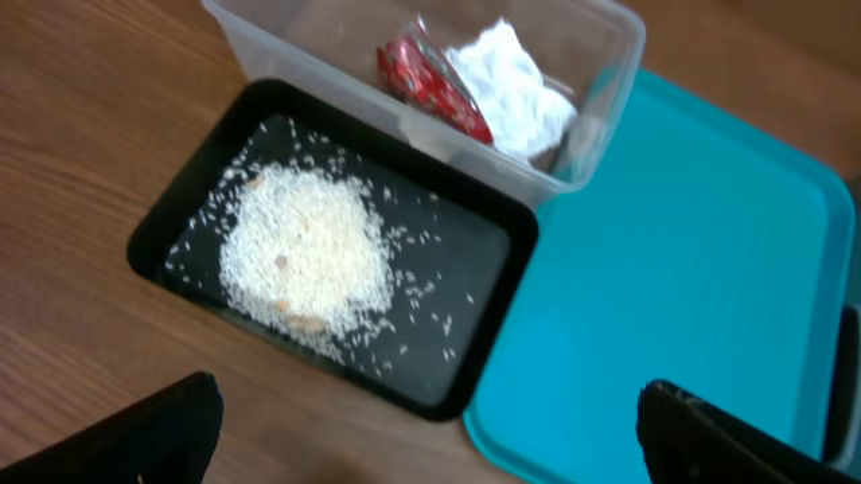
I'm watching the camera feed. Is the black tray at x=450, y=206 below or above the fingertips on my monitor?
Above
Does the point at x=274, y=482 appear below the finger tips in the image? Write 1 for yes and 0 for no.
1
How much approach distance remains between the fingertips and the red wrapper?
Approximately 33.7 cm
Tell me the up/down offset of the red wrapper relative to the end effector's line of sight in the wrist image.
3.9 cm up
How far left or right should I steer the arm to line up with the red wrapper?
1.3 cm left
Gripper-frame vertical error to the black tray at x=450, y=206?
7.1 cm down
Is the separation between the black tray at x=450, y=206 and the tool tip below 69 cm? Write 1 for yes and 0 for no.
1
